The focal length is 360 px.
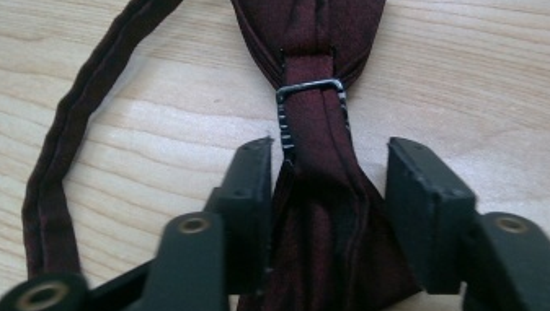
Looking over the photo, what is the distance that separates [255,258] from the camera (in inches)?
2.91

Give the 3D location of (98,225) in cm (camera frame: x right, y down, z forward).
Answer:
(-6.2, 2.5, 13.1)

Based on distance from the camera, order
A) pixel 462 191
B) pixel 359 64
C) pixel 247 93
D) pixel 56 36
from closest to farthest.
pixel 462 191 < pixel 359 64 < pixel 247 93 < pixel 56 36

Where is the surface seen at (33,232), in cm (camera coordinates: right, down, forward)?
(-8.6, 2.7, 13.4)

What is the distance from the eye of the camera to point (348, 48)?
0.100m

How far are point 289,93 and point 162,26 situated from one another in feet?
0.283

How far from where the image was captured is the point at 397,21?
12.9 centimetres

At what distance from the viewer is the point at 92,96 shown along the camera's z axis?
0.145 metres

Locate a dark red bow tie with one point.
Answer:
(317,52)

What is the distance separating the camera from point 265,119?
129mm

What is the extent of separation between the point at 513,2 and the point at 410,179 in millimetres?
96

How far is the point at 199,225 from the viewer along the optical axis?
2.75 inches

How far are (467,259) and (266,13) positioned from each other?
0.085 meters

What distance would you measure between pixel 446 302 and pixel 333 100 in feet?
0.231

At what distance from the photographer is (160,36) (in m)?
0.147

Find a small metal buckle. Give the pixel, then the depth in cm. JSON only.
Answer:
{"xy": [312, 87], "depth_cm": 8.8}

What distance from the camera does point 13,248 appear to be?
0.136 m

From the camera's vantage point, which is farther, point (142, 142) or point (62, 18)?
point (62, 18)

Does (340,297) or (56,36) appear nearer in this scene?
(340,297)
